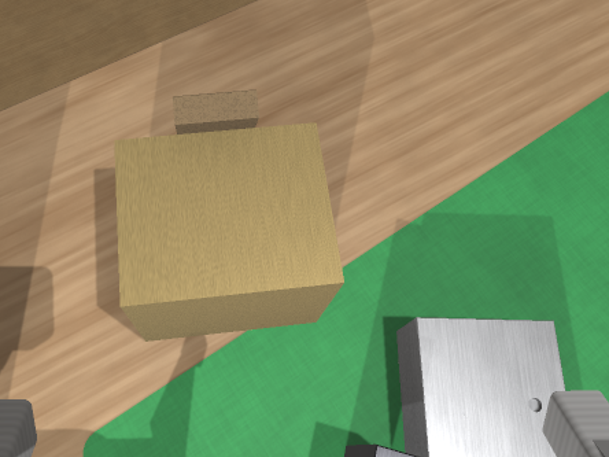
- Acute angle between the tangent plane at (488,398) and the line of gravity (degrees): 90
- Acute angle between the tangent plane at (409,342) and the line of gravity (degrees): 0
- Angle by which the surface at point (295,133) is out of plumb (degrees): 90
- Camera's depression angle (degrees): 71
